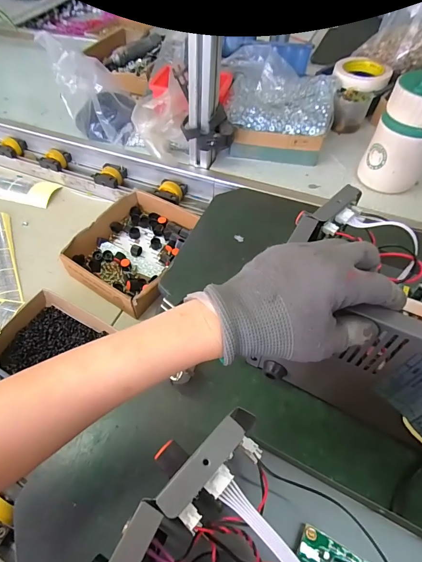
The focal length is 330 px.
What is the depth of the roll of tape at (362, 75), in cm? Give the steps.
Endpoints: (333, 68), (389, 80)
True span ≈ 11.7 cm
Apparent span = sqrt((389 - 333)^2 + (80 - 68)^2) = 57 px
Depth = focal length * true span / apparent span = 330 * 11.7 / 57 = 67.7 cm
